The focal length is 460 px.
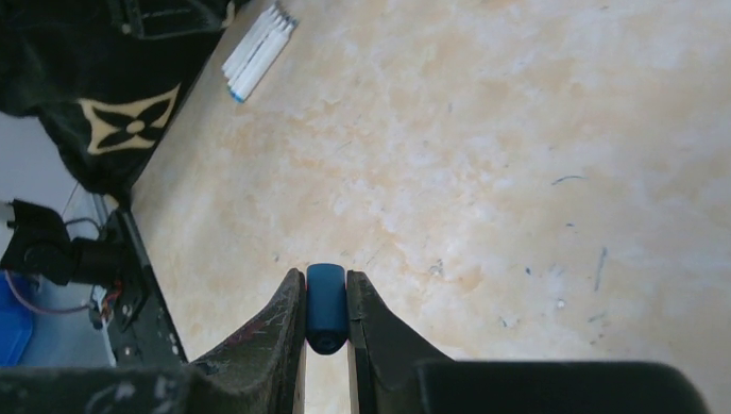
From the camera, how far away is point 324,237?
0.390 m

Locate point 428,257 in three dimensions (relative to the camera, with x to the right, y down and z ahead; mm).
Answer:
(44, 35, 322)

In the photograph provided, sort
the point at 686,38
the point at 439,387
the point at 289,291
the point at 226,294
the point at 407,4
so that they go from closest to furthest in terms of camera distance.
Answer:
the point at 439,387 < the point at 289,291 < the point at 686,38 < the point at 407,4 < the point at 226,294

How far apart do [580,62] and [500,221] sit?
0.108 meters

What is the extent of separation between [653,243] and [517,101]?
12.0cm

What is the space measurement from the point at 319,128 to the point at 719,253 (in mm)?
311

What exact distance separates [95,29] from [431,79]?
39.6cm

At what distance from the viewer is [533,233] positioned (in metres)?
0.280

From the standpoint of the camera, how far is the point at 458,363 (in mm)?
35

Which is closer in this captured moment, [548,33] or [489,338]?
[489,338]

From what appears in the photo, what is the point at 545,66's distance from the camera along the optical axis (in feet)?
0.986

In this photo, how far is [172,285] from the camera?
53.5cm

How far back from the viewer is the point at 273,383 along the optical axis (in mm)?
62

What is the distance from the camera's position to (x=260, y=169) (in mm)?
475

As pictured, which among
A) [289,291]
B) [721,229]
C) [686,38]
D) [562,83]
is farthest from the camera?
[562,83]

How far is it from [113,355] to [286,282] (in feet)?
1.854

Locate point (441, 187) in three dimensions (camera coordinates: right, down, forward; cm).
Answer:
(5.3, -1.3, 32.9)

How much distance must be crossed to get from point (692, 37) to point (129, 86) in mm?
562

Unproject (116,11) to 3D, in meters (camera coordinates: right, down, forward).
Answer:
(-0.240, -0.188, 0.431)

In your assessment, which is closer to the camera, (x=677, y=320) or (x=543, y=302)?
(x=677, y=320)

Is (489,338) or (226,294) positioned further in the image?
(226,294)

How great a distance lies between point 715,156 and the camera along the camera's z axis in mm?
232

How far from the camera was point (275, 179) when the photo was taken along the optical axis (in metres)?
0.453
